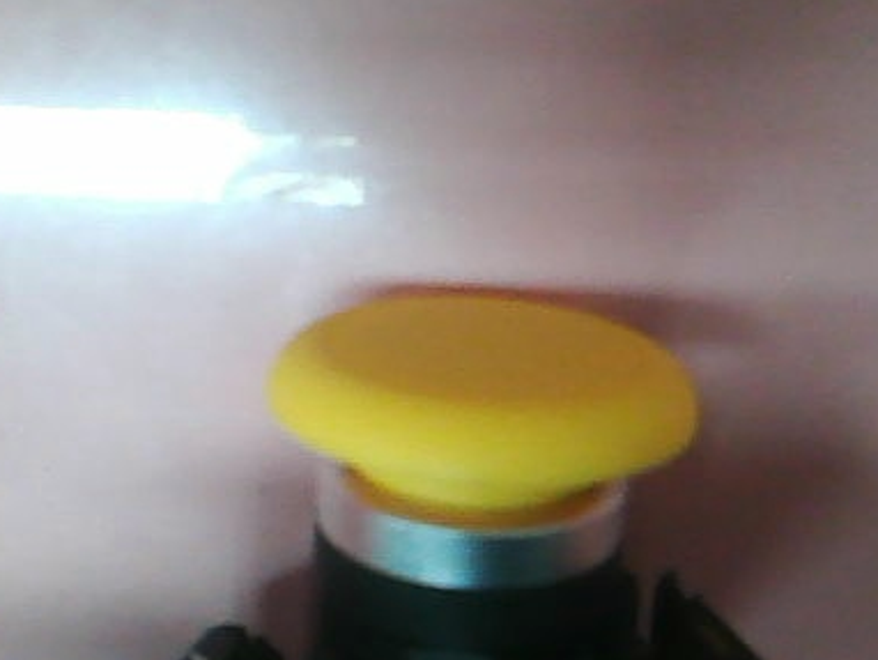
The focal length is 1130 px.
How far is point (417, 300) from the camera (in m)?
0.12
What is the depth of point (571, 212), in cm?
12.0
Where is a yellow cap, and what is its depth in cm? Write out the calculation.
Pixel: (470, 401)
Edge pixels: (274, 404), (695, 404)
Apparent size = 695 - 274 = 421 px
Real size ≈ 3.8 cm
Depth = focal length × real size / apparent size = 1130 × 3.8 / 421 = 10.2 cm
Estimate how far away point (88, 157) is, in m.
0.12
